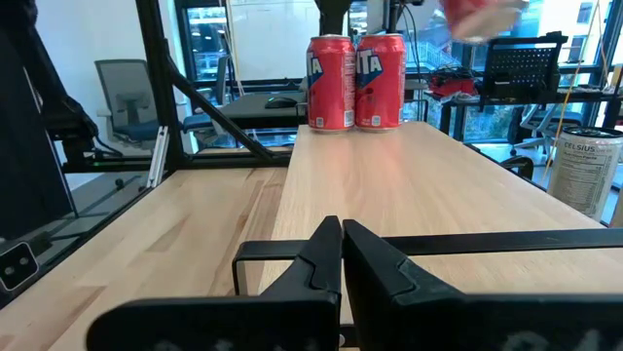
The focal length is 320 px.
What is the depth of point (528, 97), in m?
1.905
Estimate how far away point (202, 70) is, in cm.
345.3
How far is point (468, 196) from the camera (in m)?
0.233
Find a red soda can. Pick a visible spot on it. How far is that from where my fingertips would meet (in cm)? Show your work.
Where the fingertips would meet: at (347, 229), depth ≈ 10.9 cm
Red soda can: at (332, 49), depth ≈ 38.5 cm
Forward = object depth − fingertip depth = 38.5 − 10.9 = 27.6 cm
Right of the fingertips ≈ 0.8 cm
Down from the fingertips ≈ -17.4 cm
Straight-line distance = √(forward² + right² + down²) = √(27.6² + 0.8² + (-17.4)²) = 32.6 cm
